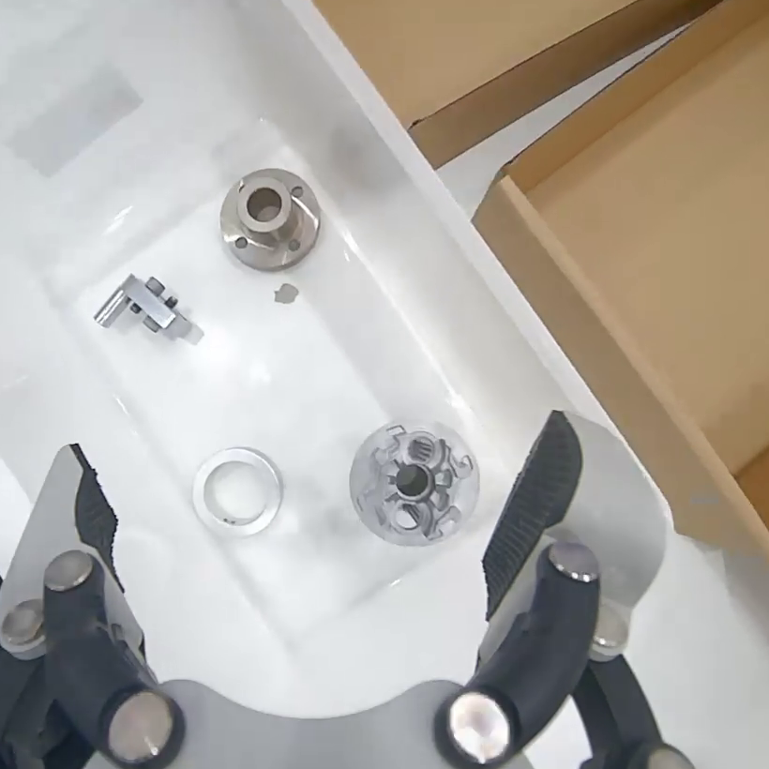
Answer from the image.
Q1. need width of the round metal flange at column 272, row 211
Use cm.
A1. Approx. 5.6 cm.

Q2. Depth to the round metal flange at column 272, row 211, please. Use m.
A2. Approx. 0.250 m.

